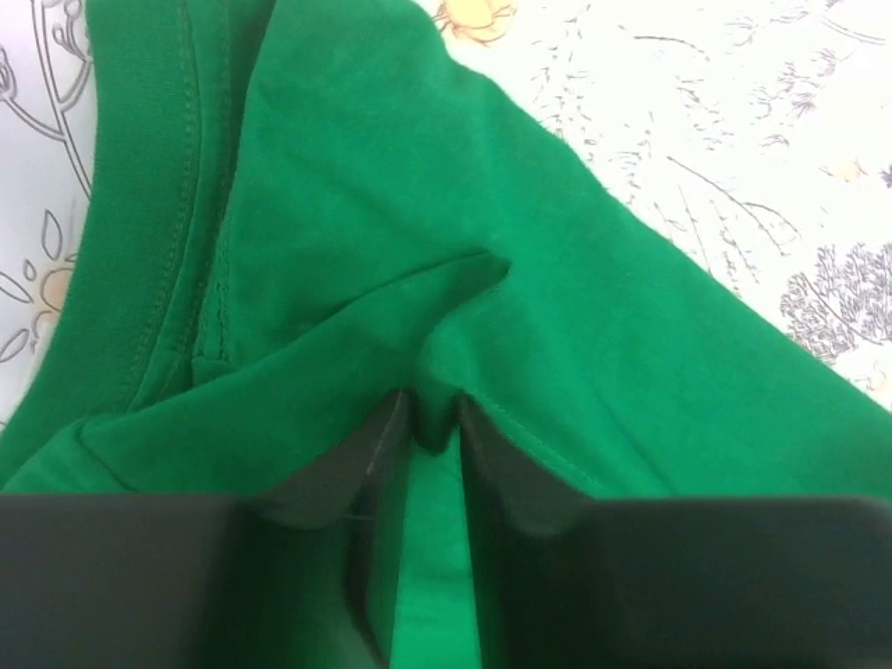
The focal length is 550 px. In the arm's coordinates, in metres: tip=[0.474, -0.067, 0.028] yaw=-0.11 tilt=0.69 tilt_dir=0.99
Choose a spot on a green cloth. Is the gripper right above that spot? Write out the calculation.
Green cloth: pixel (332, 222)
Going straight down, the gripper lands at: (429, 405)
Error right in the image: about -0.026 m
Error up in the image: about 0.049 m
Image right, in the arm's axes = (cos(yaw), sin(yaw)) = (cos(-0.11), sin(-0.11)) = (0.994, -0.110)
Image up, in the arm's axes = (-sin(yaw), cos(yaw)) = (0.110, 0.994)
Move = error right * image right + error up * image up = -0.026 * (0.994, -0.110) + 0.049 * (0.110, 0.994) = (-0.020, 0.052) m
Goal = tip + move = (0.474, -0.067) + (-0.020, 0.052) = (0.454, -0.015) m
Length of the move = sqrt((-0.020)^2 + 0.052^2) = 0.056 m
Lined up (within 0.02 m)? 0.056 >= 0.02, so no
